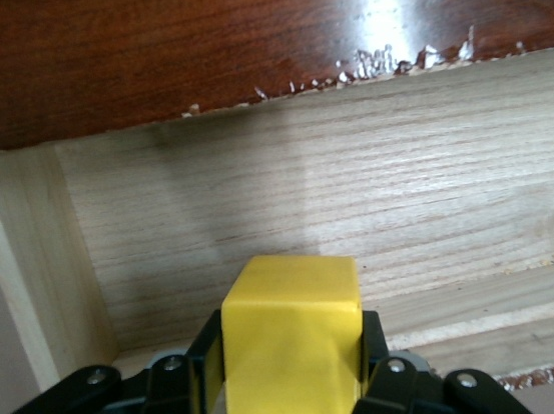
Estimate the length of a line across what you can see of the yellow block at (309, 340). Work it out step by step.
Actual size ≈ 4.7 cm
Edge pixels: (223, 340), (360, 340)
Size in pixels = 360 − 223 = 137 px
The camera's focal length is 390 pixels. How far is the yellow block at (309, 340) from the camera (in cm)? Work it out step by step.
Depth = focal length × actual size / size in pixels = 390 × 4.7 / 137 = 13.4 cm
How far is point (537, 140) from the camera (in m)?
0.227
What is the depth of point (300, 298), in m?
0.134
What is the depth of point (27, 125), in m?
0.124
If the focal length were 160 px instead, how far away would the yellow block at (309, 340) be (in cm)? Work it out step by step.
Depth = focal length × actual size / size in pixels = 160 × 4.7 / 137 = 5.5 cm
